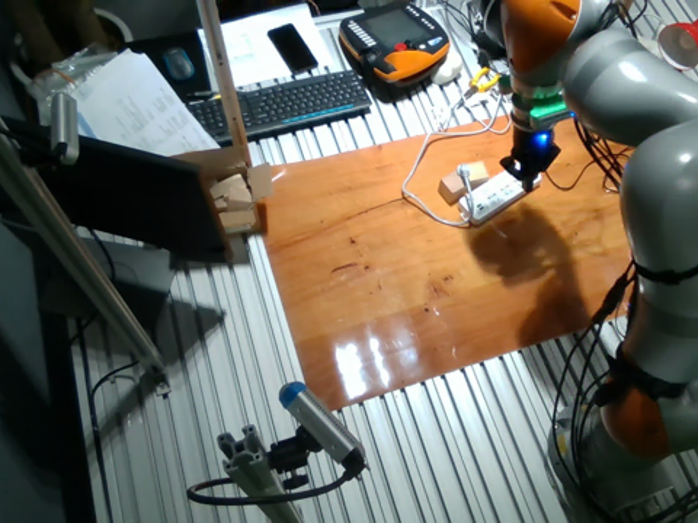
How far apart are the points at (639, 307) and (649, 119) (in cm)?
26.1
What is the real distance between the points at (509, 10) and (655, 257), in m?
0.467
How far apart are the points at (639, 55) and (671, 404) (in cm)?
48.6
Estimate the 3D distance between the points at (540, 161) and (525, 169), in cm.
3.1
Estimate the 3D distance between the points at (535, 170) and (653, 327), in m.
0.486
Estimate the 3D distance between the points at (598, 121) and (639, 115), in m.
0.055
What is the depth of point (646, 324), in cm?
92.6
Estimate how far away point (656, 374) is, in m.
0.922
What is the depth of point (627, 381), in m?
0.952
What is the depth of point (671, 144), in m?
0.794
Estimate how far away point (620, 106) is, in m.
0.894
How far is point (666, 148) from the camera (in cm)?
79.2
